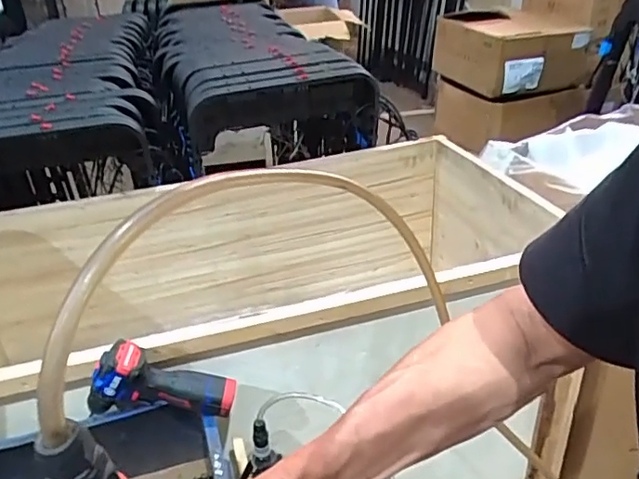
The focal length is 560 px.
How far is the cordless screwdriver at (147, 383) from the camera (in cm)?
83.1
